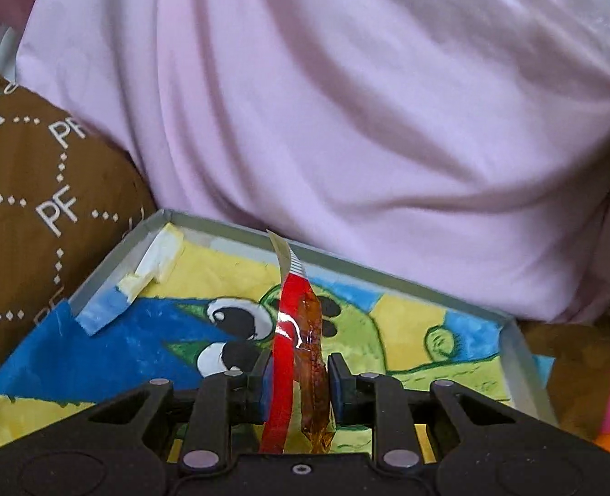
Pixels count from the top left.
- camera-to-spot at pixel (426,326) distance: 283 mm
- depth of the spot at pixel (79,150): 207 mm
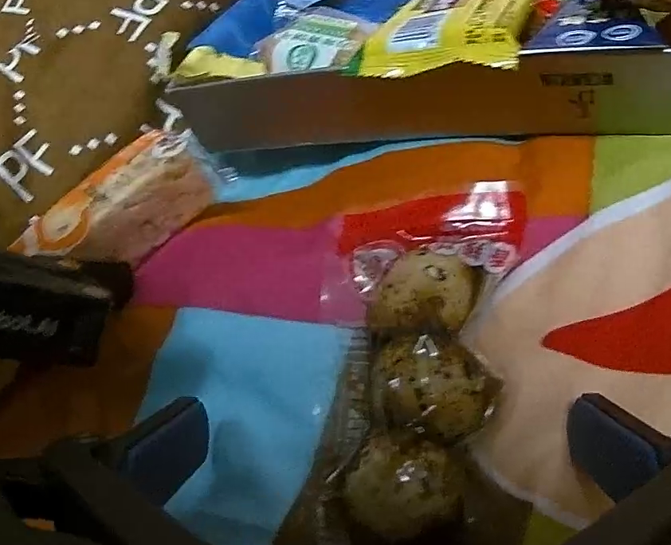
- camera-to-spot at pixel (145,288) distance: 205 mm
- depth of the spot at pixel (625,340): 143 mm
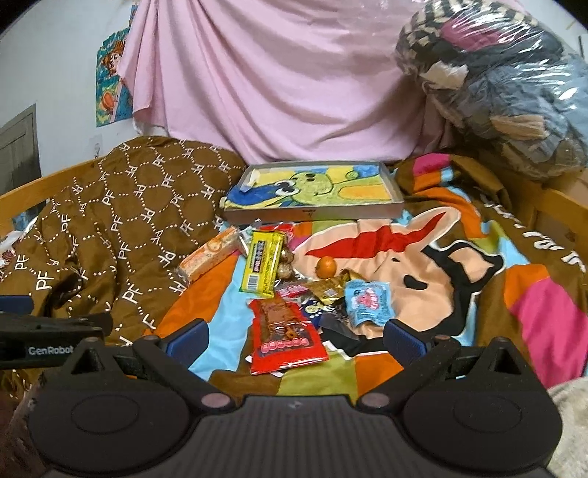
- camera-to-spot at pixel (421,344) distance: 89 mm
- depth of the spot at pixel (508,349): 66 mm
